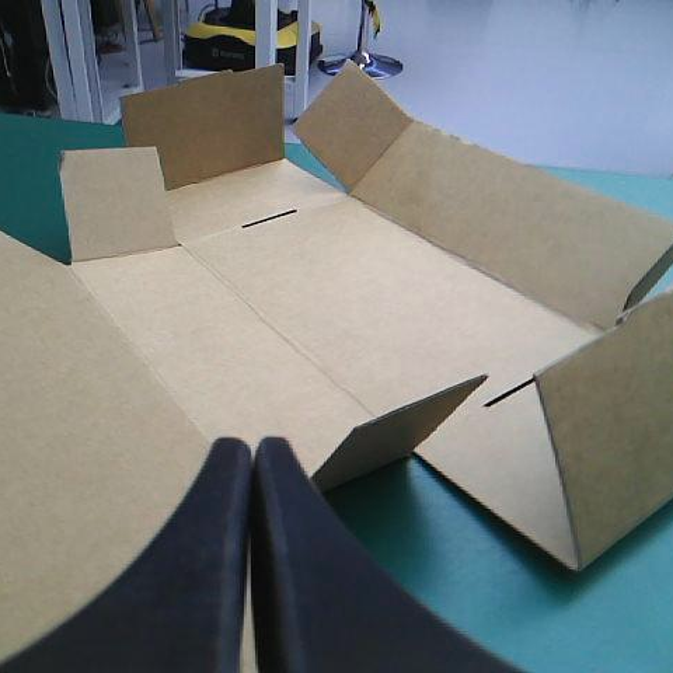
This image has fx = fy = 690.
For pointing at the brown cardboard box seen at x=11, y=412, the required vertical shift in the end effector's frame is down.
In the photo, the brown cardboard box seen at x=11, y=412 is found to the left of the gripper.
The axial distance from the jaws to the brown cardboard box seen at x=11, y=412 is 26 centimetres.
